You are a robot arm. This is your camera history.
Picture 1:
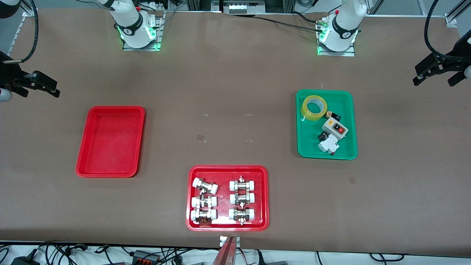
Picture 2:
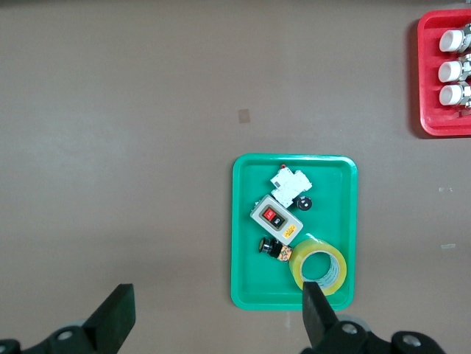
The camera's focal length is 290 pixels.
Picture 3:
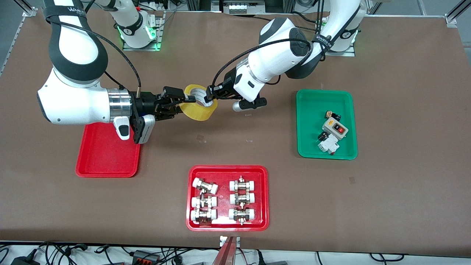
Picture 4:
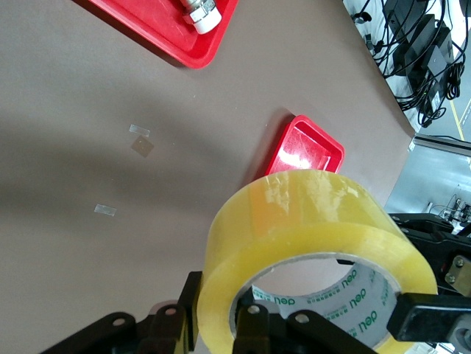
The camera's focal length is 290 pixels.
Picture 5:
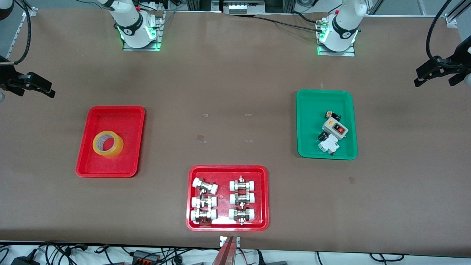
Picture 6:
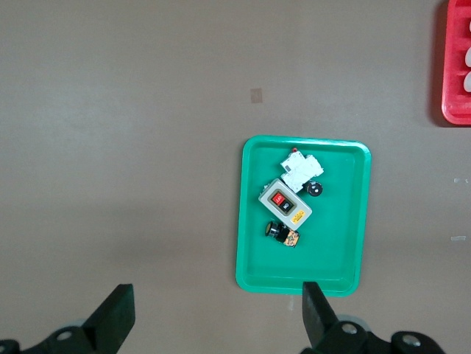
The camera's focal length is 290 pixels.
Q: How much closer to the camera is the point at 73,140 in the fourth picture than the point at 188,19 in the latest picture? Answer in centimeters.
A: 20.1
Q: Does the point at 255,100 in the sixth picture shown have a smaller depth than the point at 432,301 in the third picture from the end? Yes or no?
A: No
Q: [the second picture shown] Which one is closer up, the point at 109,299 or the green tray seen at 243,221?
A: point at 109,299
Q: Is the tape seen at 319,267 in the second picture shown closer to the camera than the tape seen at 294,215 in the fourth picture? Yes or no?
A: No
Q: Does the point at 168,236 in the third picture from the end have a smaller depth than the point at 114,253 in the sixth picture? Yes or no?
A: Yes
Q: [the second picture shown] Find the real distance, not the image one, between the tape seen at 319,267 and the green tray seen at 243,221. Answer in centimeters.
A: 19.7
